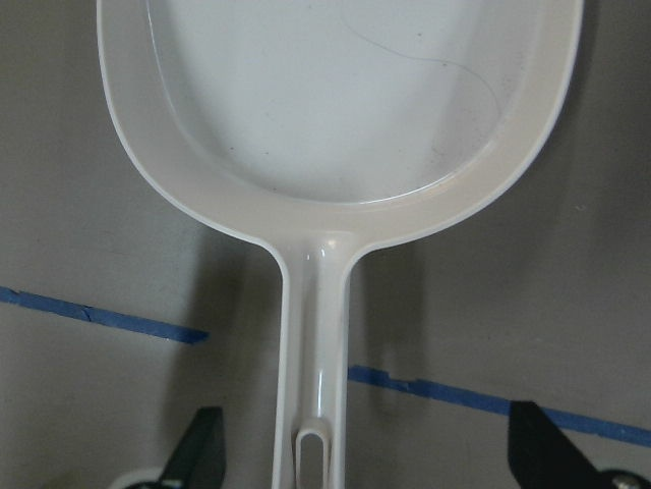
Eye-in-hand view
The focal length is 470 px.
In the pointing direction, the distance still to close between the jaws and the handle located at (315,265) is 6 cm.
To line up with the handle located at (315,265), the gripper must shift left.
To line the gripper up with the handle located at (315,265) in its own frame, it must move 4 cm up.
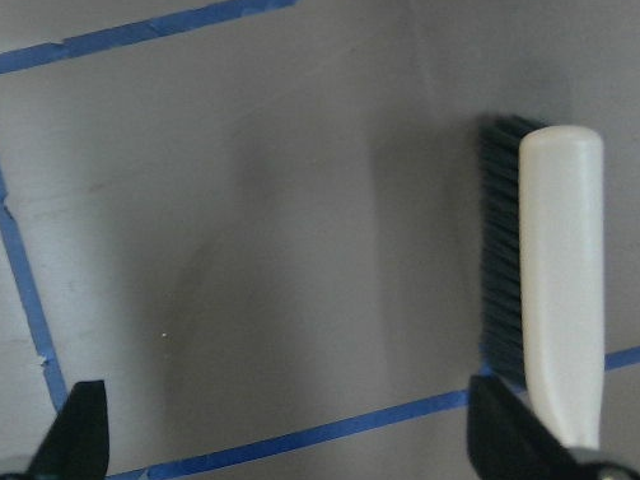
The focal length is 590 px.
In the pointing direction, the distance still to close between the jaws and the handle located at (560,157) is 11 cm.
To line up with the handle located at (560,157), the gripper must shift right.
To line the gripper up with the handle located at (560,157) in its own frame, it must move 6 cm up.
